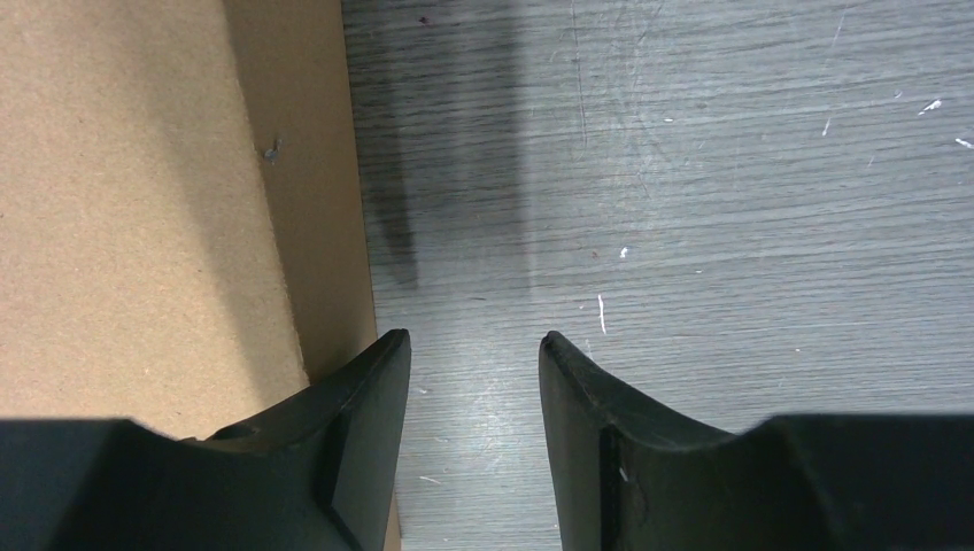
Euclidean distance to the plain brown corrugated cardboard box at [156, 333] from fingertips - 8.0cm
